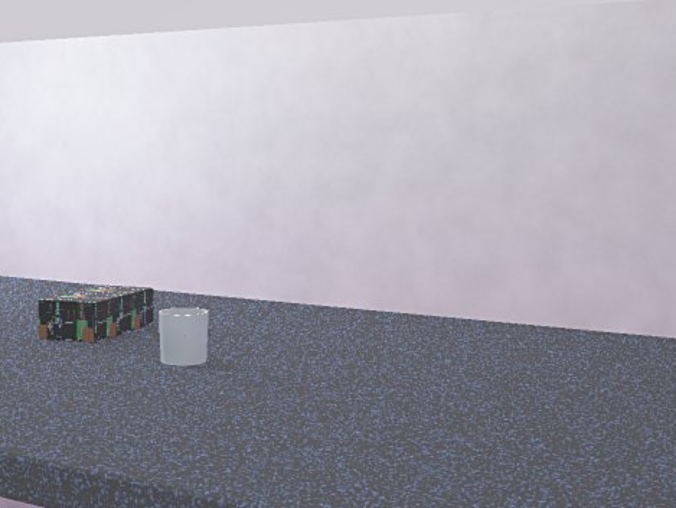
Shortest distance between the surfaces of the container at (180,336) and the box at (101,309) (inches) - 4.2 inches
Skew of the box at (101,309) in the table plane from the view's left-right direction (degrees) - 75°
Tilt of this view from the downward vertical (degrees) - 85°
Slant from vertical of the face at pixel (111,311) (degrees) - 0°
